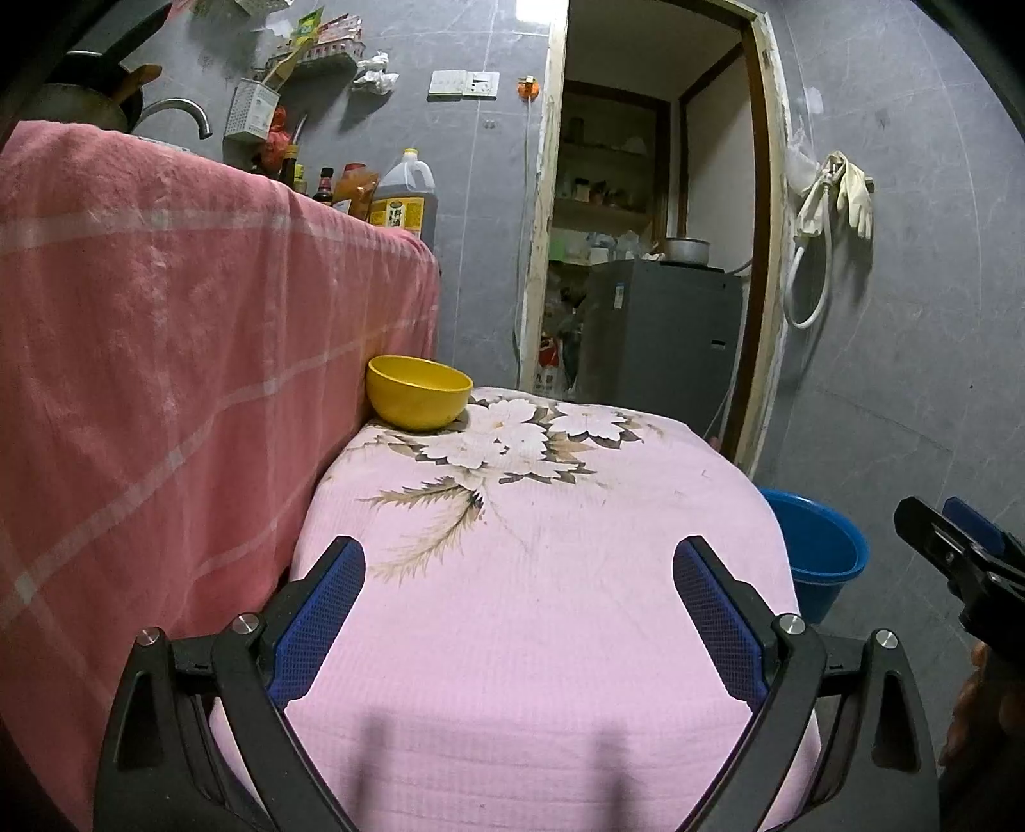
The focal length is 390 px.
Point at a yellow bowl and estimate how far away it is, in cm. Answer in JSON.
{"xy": [414, 394], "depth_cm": 43.2}
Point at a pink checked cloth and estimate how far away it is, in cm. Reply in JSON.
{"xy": [193, 322], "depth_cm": 13.3}
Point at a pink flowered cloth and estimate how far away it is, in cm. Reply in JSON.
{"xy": [517, 668], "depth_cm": 18.3}
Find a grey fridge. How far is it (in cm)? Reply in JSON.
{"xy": [660, 333], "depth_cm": 129.6}
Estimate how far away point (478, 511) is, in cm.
31.3
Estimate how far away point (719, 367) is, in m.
1.36
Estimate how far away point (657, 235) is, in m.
1.95
